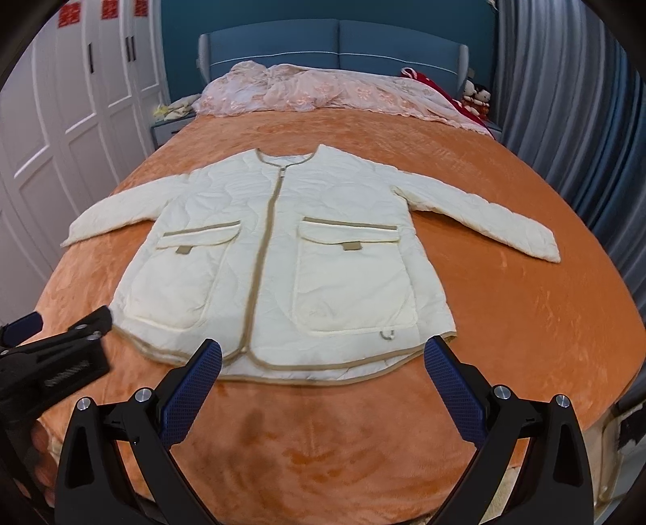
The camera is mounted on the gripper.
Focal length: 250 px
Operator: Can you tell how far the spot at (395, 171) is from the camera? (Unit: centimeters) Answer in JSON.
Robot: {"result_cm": 56.5}
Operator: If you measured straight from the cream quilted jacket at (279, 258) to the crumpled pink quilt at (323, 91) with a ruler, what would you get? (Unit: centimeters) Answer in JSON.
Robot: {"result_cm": 116.7}
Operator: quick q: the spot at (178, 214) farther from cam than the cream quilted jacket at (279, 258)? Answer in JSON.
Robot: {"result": true}
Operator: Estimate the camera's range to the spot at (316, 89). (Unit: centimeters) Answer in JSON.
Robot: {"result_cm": 107.3}
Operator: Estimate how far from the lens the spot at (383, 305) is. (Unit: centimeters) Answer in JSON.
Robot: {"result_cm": 31.5}
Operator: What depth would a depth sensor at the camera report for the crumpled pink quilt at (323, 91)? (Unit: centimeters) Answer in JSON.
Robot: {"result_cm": 107.3}
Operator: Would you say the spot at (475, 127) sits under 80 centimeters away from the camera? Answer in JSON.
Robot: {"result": false}
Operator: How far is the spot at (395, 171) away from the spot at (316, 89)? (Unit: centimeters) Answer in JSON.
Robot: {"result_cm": 90.7}
